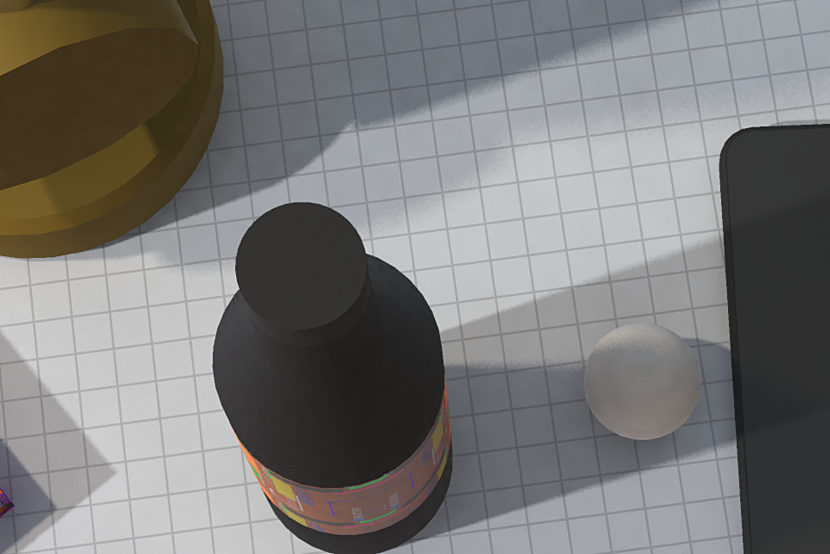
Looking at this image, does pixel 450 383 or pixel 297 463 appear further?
pixel 450 383

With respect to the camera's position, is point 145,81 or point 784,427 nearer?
point 145,81

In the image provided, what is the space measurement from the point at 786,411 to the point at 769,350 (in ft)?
0.065

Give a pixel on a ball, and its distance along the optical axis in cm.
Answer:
[641,381], 81.0 cm

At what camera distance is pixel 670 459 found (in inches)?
33.06

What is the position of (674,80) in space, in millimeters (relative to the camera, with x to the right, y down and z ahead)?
(83, -62, 871)

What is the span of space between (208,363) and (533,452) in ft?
0.345

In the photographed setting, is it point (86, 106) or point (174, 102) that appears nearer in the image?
point (86, 106)

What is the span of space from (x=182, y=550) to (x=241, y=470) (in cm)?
3.0

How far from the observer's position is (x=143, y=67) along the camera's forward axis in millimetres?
768

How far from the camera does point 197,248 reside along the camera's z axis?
33.94 inches

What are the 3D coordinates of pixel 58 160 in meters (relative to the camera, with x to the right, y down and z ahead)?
(-0.105, -0.034, 0.803)

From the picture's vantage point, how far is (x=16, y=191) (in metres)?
0.832

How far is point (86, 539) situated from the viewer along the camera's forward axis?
2.754ft

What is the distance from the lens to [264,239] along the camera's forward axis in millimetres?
622

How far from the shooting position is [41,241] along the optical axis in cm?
84.0

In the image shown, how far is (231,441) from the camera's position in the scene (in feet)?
2.775

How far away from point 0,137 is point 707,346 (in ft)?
0.759
